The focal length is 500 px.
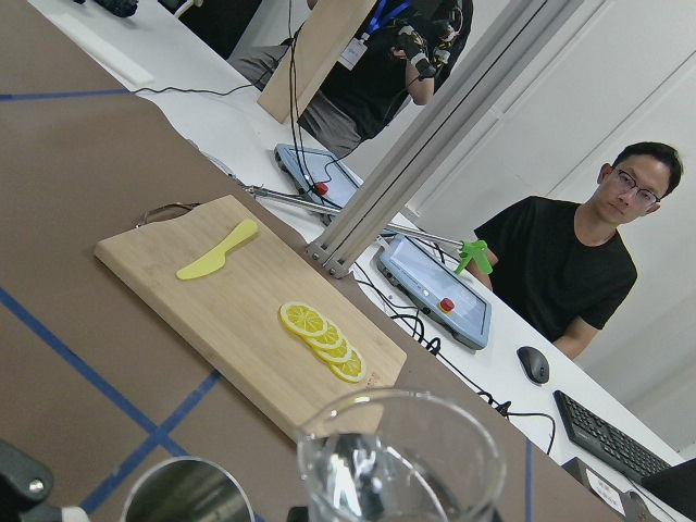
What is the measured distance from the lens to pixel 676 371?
7.430ft

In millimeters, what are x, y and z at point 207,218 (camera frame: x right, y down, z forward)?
(-175, -51, 621)

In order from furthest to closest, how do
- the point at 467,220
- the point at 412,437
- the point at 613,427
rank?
the point at 467,220
the point at 613,427
the point at 412,437

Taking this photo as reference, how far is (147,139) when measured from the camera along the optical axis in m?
0.696

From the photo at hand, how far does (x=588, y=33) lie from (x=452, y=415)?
2500mm

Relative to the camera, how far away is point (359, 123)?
1.656m

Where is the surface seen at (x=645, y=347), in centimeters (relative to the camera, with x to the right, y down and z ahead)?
(148.4, 44.2, 251.5)

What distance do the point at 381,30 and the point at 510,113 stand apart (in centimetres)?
108.0

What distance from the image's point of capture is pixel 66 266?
0.464 metres

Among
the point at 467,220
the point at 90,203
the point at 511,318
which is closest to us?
the point at 90,203

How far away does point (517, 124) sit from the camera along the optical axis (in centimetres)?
239.2

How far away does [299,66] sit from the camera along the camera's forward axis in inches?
50.60

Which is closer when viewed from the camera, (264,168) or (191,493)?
(191,493)

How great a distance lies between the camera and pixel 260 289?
0.585m

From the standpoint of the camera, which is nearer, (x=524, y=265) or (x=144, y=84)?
(x=144, y=84)

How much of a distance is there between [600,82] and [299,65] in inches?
62.62

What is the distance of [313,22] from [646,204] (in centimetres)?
107.0

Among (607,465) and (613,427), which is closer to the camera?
(607,465)

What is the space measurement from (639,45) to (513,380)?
179.8cm

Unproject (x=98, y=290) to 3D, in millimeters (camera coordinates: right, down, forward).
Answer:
(-233, 29, 467)

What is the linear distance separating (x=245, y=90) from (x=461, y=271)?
0.754 meters

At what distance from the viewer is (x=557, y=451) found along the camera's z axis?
100.2 cm

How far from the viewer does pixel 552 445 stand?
1.012 m
